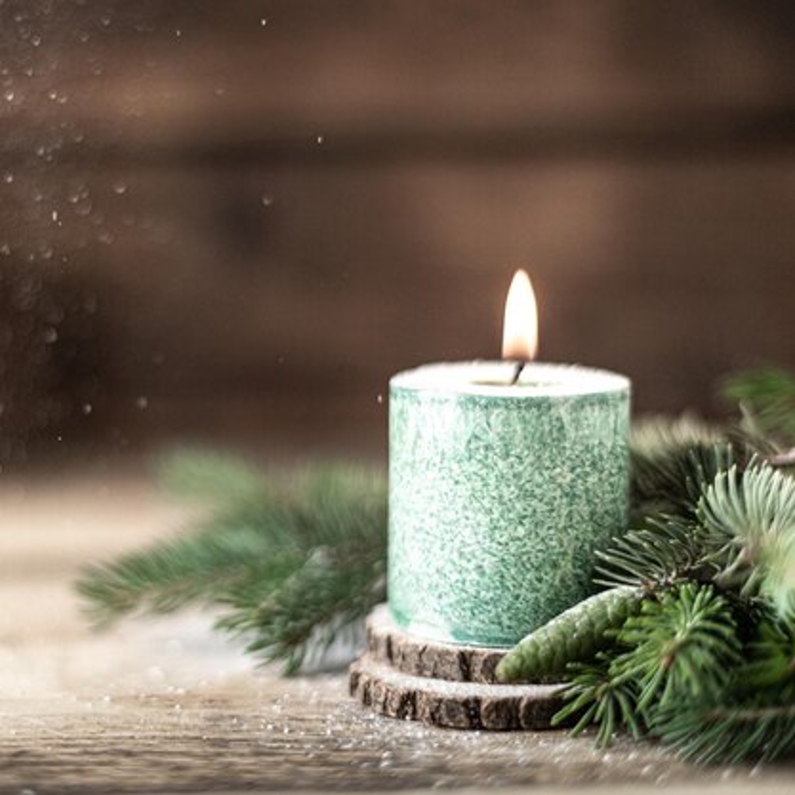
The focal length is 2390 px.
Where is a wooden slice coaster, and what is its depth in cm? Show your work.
Pixel: (452, 698)
Endpoints: (349, 685), (555, 712)
Apparent span = √((555 - 349)² + (712 - 685)²) = 208 px
Actual span ≈ 6.0 cm
Depth = focal length · actual span / apparent span = 2390 · 6.0 / 208 = 68.9 cm
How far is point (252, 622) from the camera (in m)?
0.752
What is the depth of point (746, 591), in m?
0.671
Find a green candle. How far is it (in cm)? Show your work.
Pixel: (500, 492)
Endpoints: (447, 637), (553, 366)
Apparent span = √((553 - 447)² + (637 - 366)²) = 291 px
Actual span ≈ 8.5 cm
Depth = focal length · actual span / apparent span = 2390 · 8.5 / 291 = 69.8 cm
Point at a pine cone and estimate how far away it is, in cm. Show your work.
Pixel: (570, 635)
Endpoints: (500, 679), (643, 591)
Apparent span = √((643 - 500)² + (679 - 591)²) = 168 px
Actual span ≈ 4.7 cm
Depth = focal length · actual span / apparent span = 2390 · 4.7 / 168 = 66.9 cm
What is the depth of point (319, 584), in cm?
77.1
